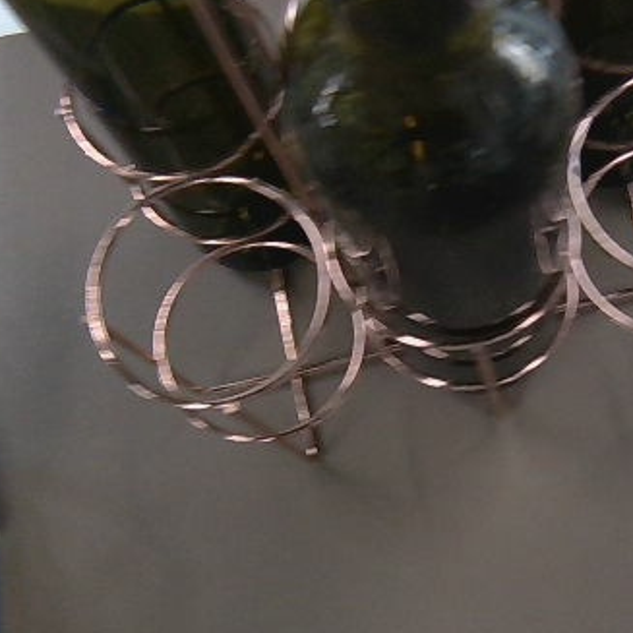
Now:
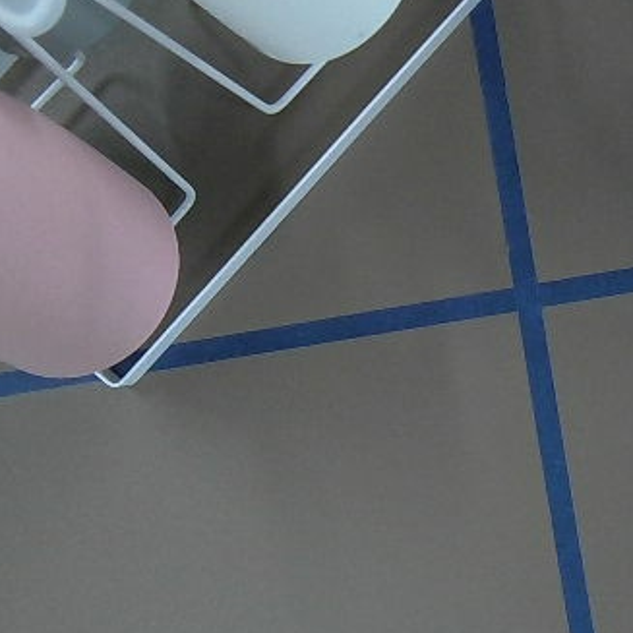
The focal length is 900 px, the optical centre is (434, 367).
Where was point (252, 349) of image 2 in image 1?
out of view
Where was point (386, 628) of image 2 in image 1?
out of view
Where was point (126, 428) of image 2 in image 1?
out of view
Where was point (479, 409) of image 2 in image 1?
out of view
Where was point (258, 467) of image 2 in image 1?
out of view
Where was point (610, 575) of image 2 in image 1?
out of view
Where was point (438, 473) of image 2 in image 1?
out of view
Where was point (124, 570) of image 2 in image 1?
out of view
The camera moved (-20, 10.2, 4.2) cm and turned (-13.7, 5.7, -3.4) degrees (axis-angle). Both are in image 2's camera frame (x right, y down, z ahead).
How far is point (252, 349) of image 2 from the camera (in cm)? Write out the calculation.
Same point in image 1: out of view, so can't triangulate
Depth ≈ 37.1 cm
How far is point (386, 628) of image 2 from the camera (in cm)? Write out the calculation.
Same point in image 1: out of view, so can't triangulate
Depth ≈ 36.9 cm
